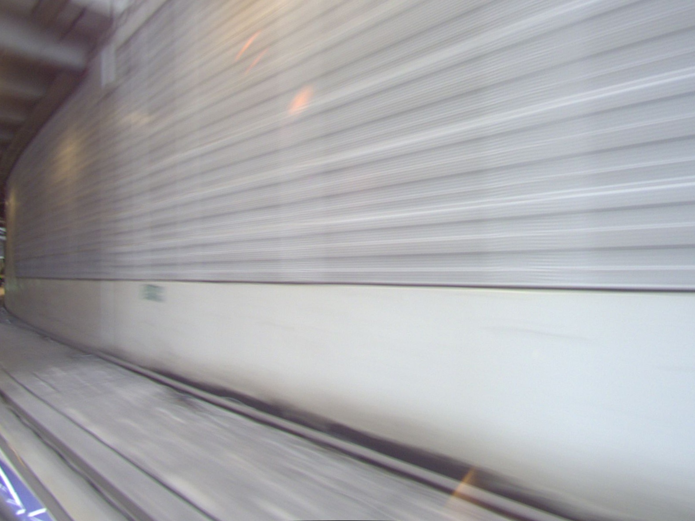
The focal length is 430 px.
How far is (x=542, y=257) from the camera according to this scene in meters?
2.47

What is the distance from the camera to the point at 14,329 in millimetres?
11143

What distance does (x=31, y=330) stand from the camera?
35.7 ft

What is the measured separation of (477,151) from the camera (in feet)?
8.93

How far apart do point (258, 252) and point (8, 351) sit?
6.90 m

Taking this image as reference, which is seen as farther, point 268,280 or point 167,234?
point 167,234

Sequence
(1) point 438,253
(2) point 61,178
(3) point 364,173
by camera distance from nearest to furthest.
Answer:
1. (1) point 438,253
2. (3) point 364,173
3. (2) point 61,178

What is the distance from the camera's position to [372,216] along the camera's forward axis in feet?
10.8

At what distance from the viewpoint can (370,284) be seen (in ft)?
10.7

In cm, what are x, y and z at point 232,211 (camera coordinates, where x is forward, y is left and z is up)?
(451, 120, 50)

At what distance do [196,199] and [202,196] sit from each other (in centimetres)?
15

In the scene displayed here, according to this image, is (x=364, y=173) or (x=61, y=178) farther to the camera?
(x=61, y=178)

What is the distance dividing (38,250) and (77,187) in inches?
143

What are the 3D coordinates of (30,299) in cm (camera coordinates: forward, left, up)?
(1157, 847, -101)

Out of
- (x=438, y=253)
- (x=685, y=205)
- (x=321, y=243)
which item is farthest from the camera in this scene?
(x=321, y=243)

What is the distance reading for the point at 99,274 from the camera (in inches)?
292

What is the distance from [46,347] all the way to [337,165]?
7843 mm

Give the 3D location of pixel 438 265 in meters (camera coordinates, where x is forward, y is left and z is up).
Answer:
(2.90, -0.61, -0.04)

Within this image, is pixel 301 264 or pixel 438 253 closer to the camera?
pixel 438 253

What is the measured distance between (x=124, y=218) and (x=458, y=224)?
5.53 m

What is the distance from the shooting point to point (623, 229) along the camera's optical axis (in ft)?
7.21

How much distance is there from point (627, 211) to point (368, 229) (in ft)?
5.49

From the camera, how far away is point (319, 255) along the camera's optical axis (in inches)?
143
